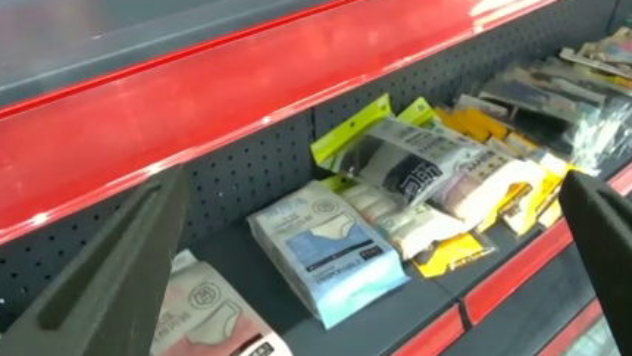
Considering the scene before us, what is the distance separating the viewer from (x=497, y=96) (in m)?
0.814

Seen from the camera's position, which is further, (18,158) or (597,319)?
(597,319)

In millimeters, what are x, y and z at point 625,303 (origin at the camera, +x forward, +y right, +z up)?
(97, 66, -27)

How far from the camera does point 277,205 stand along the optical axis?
0.656 metres

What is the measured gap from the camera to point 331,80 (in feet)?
0.765

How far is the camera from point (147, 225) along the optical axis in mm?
108

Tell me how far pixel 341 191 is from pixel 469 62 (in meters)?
0.344

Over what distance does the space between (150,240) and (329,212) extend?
0.530m

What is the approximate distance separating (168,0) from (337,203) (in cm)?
46.0

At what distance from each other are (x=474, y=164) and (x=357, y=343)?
28.8 centimetres

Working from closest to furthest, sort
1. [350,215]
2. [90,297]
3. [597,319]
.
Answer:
[90,297] < [350,215] < [597,319]

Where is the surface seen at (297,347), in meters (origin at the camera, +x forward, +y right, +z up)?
(0.535, -0.020, -0.191)

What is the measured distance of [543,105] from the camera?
0.782 meters

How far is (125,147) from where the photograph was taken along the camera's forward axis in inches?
7.56

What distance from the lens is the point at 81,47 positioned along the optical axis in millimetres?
184

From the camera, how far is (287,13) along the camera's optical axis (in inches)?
8.47

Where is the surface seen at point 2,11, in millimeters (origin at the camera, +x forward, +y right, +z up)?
(218, -134, 71)

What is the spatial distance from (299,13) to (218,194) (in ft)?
1.542

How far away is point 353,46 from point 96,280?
0.176m

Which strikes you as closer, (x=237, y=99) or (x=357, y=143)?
(x=237, y=99)

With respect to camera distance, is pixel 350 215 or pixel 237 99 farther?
pixel 350 215

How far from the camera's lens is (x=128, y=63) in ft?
0.615

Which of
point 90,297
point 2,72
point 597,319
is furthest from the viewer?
point 597,319
